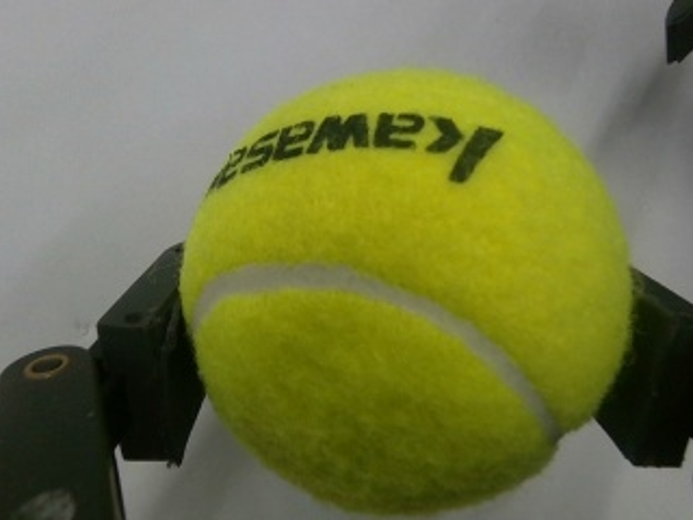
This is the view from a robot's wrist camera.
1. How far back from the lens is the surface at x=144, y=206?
14.6 cm
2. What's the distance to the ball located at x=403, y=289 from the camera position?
5.1 cm
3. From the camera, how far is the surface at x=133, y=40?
16.6 cm
